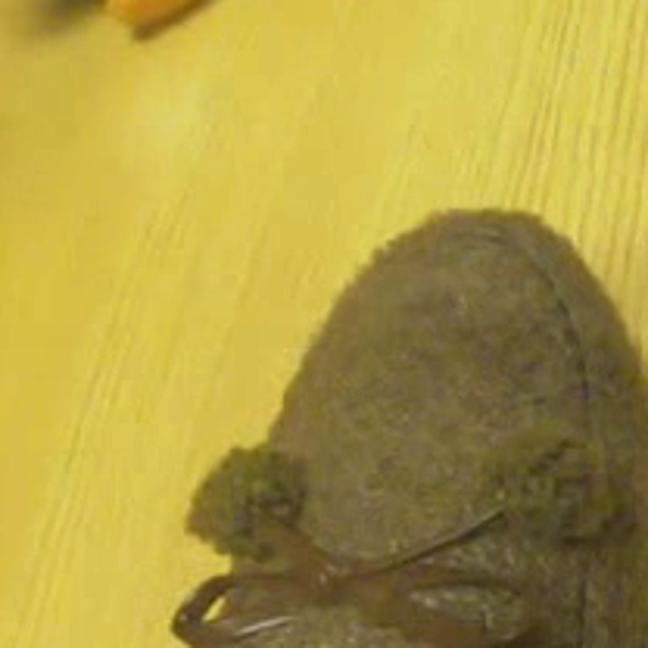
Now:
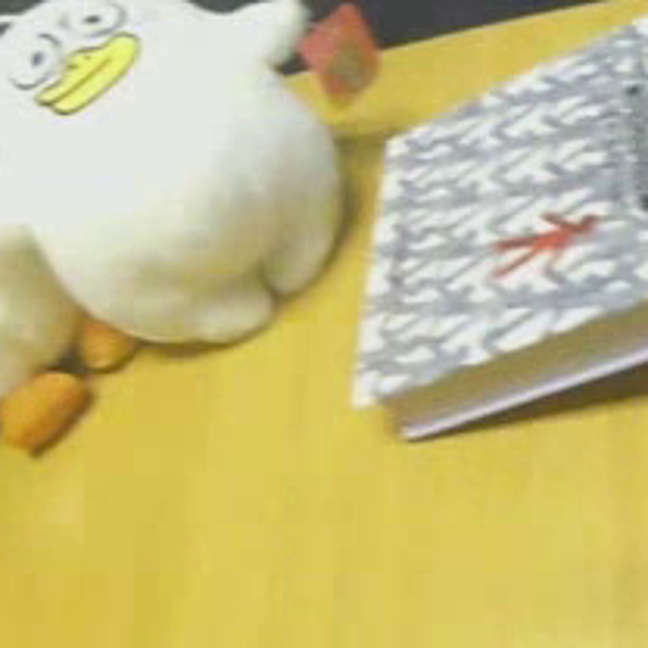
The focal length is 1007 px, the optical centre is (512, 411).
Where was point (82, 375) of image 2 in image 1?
out of view
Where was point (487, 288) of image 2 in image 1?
out of view
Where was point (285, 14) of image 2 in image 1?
out of view
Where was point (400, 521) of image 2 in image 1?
out of view
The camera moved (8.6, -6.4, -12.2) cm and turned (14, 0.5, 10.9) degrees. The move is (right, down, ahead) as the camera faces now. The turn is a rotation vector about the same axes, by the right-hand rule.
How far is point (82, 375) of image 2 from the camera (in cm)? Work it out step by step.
Same point in image 1: out of view, so can't triangulate
Depth by eye ~ 49.0 cm
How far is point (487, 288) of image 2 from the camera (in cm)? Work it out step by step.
Same point in image 1: out of view, so can't triangulate
Depth by eye ~ 36.5 cm
